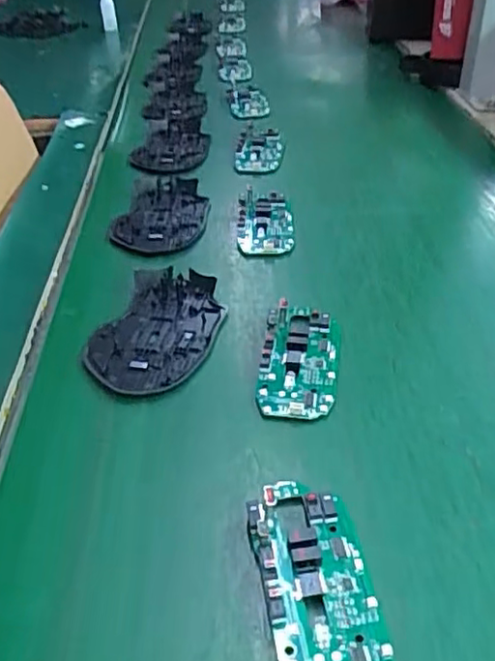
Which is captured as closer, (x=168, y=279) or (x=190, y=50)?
(x=168, y=279)

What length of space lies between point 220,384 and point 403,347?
11.5cm

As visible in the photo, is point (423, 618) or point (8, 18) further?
point (8, 18)

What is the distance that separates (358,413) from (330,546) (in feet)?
0.287

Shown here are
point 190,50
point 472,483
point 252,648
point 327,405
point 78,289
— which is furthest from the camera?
point 190,50

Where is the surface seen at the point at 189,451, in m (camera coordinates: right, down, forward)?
(-0.031, 0.064, 0.340)

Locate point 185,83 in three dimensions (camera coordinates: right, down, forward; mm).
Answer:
(-68, -268, 688)

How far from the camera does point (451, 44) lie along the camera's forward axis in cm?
70.8

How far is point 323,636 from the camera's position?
0.853ft

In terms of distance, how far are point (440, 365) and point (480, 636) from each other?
15.9 cm

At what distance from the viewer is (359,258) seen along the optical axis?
46.6 centimetres

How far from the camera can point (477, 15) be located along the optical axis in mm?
650

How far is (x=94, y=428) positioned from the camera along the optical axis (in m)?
0.354

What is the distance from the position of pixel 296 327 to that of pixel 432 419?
10.3 cm

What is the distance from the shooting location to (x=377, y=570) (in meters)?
0.282

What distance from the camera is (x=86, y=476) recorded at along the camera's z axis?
33.3 centimetres

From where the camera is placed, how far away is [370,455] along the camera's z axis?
33.4 centimetres

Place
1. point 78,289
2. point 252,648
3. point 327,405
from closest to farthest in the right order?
point 252,648
point 327,405
point 78,289

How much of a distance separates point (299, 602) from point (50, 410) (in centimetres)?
17.8

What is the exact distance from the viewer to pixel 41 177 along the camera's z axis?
551 millimetres

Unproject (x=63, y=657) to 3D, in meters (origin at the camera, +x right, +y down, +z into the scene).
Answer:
(-0.072, 0.128, 0.258)

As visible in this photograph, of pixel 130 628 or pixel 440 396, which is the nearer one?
pixel 130 628

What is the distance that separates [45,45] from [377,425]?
2.298ft
